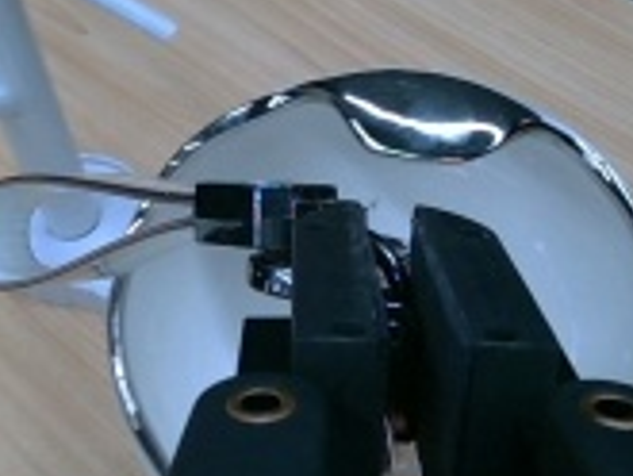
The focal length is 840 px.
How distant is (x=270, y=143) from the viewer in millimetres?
214

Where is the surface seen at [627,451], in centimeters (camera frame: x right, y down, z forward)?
(2.5, 1.7, 6.7)

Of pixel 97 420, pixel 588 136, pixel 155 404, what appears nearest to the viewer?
pixel 155 404

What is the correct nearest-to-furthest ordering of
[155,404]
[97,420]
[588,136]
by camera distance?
[155,404]
[97,420]
[588,136]

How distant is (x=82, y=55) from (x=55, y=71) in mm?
14

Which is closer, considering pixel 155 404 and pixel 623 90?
pixel 155 404

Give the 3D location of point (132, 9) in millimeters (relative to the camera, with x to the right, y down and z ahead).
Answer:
(-48, -59, 218)

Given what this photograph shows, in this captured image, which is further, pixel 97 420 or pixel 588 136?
pixel 588 136

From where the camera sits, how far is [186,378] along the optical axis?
228 millimetres

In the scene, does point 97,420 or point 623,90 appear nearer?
point 97,420

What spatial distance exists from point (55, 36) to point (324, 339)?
0.341 metres

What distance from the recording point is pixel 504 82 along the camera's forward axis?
35.9 centimetres

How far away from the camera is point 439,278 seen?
92 mm

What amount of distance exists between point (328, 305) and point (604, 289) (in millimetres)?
135

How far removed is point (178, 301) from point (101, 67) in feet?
0.580

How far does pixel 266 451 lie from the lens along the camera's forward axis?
2.63 inches

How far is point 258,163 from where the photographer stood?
21.6cm

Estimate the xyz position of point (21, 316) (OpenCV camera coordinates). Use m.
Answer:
(-0.106, 0.028, 0.298)

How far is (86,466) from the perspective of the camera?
0.878 ft

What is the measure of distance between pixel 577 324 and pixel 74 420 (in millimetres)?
165

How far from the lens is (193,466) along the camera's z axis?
0.214 ft

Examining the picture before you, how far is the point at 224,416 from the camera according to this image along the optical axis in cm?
7.1

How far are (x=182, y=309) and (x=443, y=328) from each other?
0.516 ft
